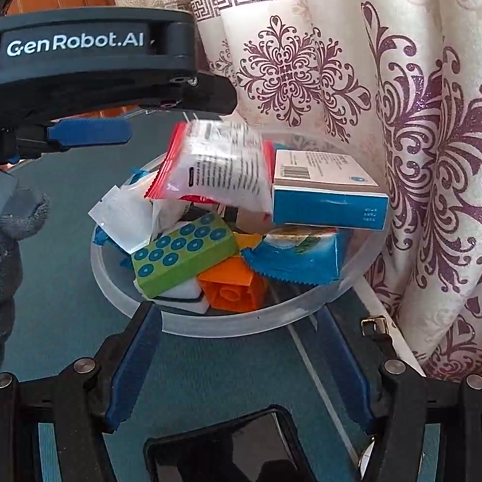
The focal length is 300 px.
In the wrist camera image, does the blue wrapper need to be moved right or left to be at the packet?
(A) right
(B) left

B

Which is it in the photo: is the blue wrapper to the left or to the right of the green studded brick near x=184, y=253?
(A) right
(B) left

A

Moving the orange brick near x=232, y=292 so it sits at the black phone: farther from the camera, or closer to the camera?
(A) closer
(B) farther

A

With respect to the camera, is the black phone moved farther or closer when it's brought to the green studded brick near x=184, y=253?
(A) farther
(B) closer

A

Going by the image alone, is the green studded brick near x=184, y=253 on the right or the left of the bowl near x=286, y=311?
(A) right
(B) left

B

